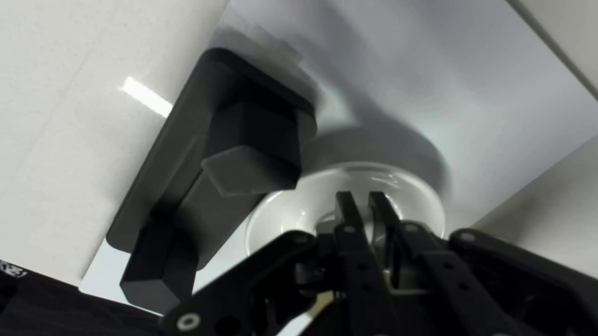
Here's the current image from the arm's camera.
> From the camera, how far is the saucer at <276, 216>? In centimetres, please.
approximately 18.5 centimetres
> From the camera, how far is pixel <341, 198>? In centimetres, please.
approximately 16.0 centimetres
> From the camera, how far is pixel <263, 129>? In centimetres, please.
approximately 13.2 centimetres
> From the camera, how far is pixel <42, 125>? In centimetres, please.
approximately 17.0 centimetres
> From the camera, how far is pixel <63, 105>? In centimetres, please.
approximately 16.4 centimetres
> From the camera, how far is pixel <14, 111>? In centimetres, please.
approximately 16.4 centimetres
